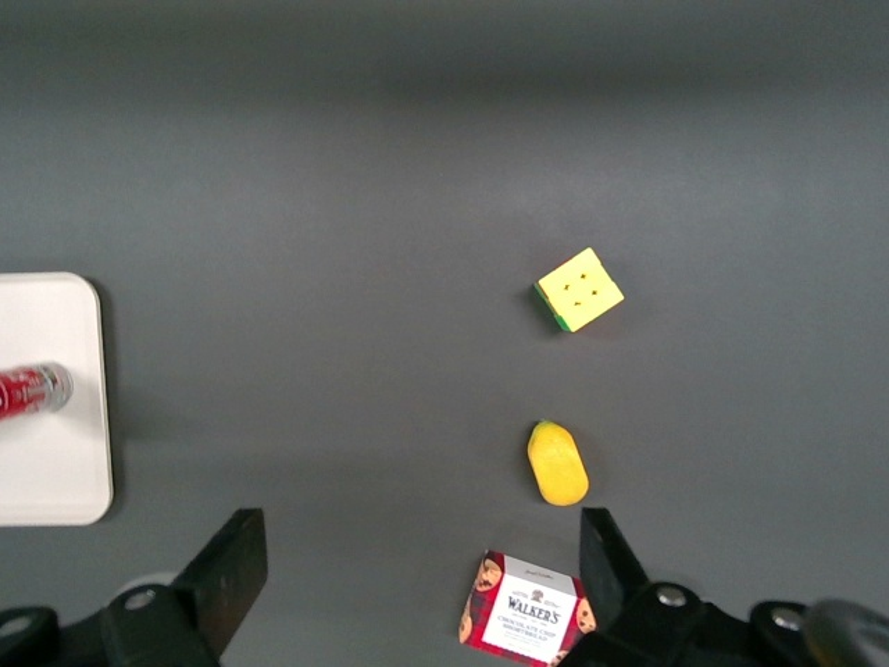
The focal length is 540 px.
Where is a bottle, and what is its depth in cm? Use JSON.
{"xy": [28, 389], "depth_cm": 51.5}
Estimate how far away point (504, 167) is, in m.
0.535
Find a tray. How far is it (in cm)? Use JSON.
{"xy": [61, 471], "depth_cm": 57.0}
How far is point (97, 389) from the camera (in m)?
0.563
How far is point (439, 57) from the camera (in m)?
0.532
